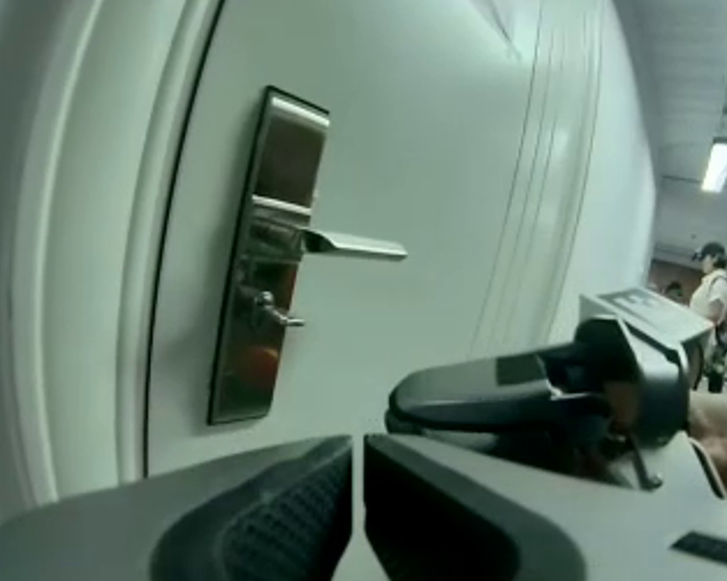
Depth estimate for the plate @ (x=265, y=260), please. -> 0.310 meters
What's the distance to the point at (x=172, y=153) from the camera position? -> 0.239 meters
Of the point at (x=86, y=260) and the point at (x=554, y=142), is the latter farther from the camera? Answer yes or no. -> yes
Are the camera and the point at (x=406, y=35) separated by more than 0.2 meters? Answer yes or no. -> yes
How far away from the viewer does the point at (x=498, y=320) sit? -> 0.727 meters
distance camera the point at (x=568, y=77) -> 0.695 meters
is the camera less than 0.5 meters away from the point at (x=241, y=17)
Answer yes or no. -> yes
